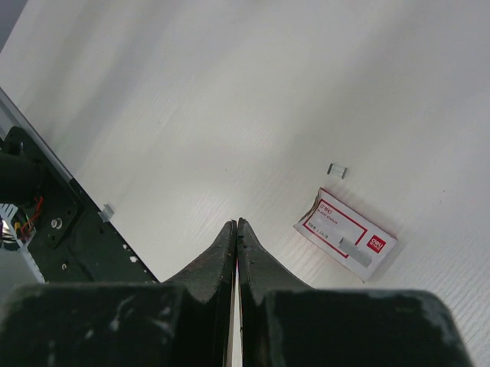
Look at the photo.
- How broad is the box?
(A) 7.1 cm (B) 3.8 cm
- B
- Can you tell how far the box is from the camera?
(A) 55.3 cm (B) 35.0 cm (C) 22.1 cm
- C
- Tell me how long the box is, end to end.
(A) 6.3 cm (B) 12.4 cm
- A
